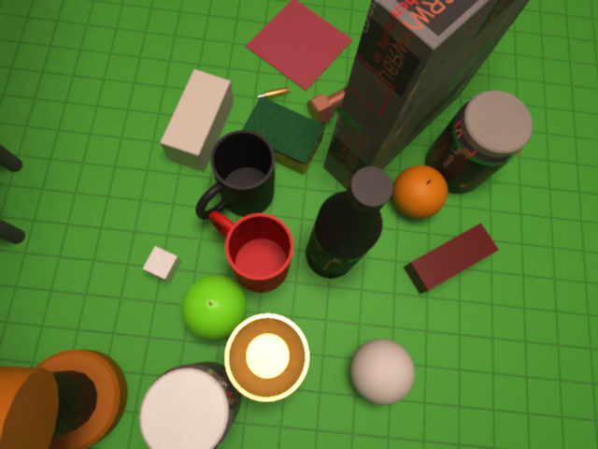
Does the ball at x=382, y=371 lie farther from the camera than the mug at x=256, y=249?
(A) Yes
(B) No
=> (B) No
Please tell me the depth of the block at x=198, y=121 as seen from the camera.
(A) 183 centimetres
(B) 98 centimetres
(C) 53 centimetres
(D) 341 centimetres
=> (C) 53 centimetres
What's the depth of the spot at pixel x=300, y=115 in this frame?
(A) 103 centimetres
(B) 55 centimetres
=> (B) 55 centimetres
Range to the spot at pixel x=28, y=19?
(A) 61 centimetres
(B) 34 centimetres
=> (A) 61 centimetres
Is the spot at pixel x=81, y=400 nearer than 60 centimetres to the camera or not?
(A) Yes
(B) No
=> (A) Yes
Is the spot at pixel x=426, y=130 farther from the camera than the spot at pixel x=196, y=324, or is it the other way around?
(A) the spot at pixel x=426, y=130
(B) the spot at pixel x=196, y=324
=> (A) the spot at pixel x=426, y=130
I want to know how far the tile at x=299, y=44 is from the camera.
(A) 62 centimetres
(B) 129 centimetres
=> (A) 62 centimetres
